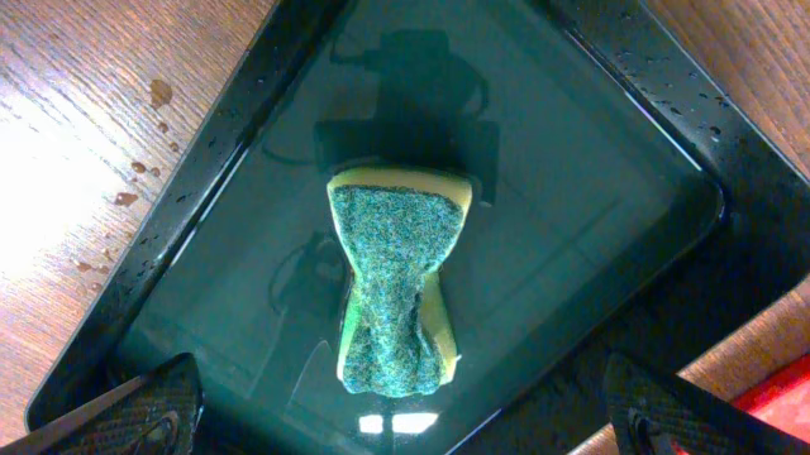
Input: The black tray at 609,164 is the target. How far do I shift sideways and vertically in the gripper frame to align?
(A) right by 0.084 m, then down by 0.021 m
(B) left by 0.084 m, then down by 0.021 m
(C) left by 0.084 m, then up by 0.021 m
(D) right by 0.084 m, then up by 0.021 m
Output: D
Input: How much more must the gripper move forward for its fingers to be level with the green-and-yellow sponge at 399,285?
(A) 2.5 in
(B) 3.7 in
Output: A
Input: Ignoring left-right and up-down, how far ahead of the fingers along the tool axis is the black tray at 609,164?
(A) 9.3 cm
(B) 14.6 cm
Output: A
